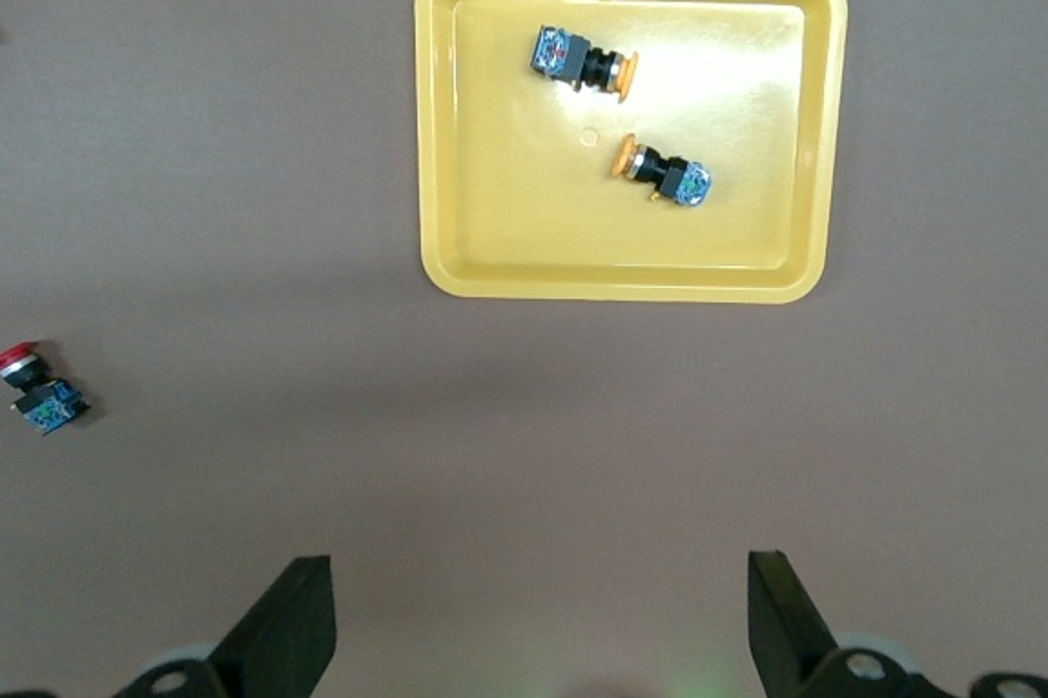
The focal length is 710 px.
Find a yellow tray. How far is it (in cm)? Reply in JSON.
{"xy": [529, 215], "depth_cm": 60.0}
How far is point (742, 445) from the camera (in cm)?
64.2
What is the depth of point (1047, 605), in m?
0.674
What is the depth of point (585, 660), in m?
0.694
